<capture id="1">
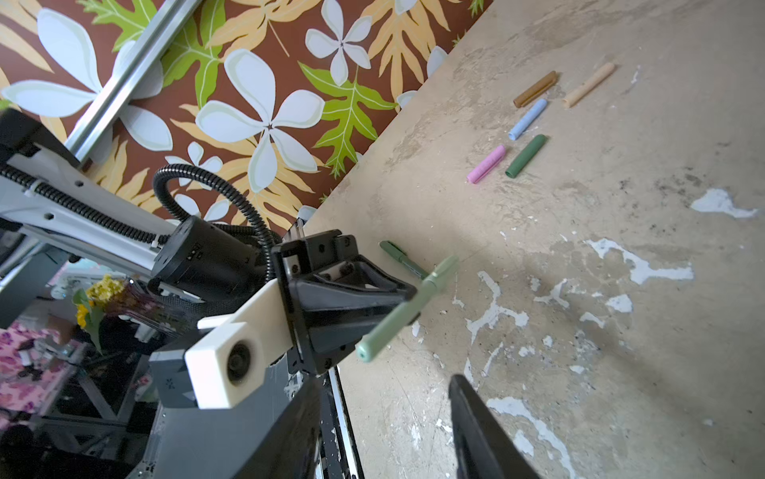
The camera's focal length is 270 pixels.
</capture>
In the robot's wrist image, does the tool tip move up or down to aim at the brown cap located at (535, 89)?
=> up
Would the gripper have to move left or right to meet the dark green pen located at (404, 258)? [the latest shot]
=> right
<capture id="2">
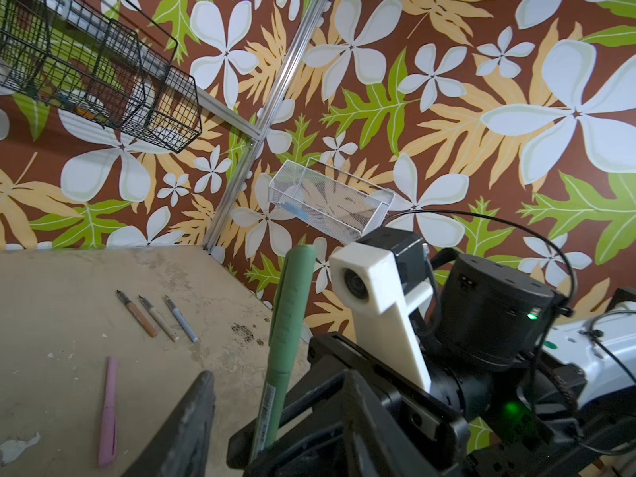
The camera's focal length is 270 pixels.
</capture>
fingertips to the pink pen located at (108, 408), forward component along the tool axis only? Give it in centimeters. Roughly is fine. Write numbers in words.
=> fourteen centimetres
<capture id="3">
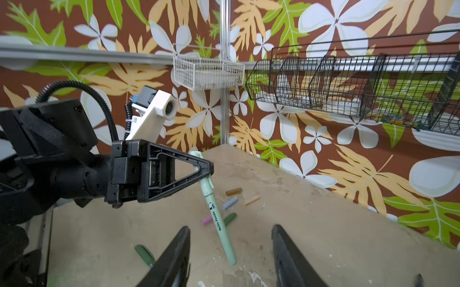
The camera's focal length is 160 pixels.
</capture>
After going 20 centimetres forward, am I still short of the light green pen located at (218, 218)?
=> no
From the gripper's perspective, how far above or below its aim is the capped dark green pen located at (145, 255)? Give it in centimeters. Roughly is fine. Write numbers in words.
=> down: twenty-eight centimetres
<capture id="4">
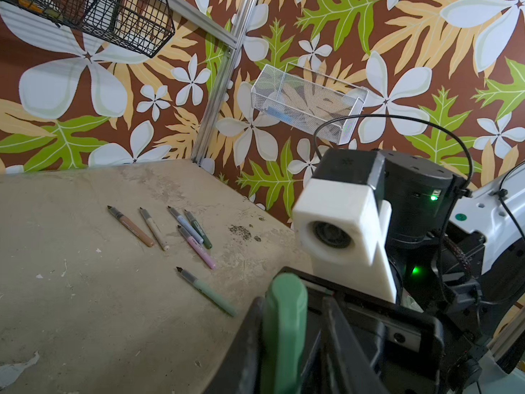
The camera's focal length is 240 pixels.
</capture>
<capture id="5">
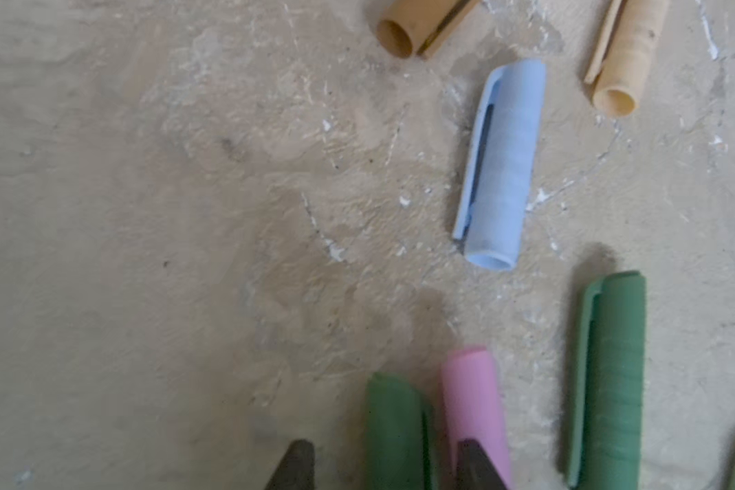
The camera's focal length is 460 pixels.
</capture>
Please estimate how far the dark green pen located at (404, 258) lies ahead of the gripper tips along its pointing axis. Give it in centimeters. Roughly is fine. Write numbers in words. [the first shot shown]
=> twenty-six centimetres
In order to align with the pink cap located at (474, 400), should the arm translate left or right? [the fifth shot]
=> right
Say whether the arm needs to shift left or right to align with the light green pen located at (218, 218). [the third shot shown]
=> left
